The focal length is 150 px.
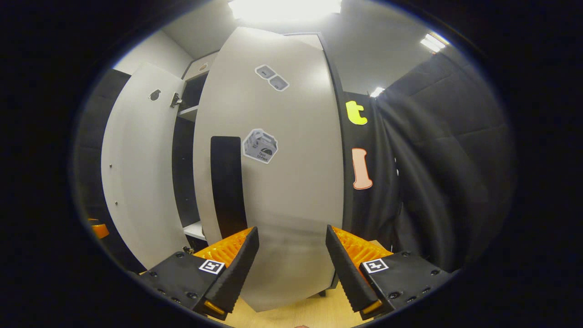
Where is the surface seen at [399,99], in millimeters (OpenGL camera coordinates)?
(791, 570, -753)

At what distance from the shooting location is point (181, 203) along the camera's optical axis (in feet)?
1.214

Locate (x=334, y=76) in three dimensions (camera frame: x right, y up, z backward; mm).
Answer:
(88, 218, -243)

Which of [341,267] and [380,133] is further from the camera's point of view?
[380,133]

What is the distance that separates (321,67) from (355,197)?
87.4 cm

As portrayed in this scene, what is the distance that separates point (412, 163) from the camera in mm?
705

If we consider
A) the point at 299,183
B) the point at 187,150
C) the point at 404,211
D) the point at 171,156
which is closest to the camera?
the point at 299,183

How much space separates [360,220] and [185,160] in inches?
41.34

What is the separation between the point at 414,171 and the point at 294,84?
2.985 feet

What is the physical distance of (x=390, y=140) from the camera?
912mm

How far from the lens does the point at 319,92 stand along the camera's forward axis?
23.7cm

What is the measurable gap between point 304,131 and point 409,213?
100.3cm

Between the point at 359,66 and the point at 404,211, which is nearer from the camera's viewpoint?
the point at 404,211

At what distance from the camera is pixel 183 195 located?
0.386 metres

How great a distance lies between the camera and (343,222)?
0.238 m

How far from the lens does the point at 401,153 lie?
0.796 metres

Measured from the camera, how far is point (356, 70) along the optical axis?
1022mm

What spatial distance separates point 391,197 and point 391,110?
75.6 centimetres

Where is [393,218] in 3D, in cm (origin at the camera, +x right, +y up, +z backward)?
(73.8, -43.0, -82.1)

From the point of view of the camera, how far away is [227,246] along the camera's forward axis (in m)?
0.101

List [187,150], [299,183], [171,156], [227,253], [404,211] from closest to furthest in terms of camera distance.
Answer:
[227,253] → [299,183] → [171,156] → [187,150] → [404,211]

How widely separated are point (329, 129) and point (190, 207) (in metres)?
0.525

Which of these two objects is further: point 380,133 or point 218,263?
point 380,133
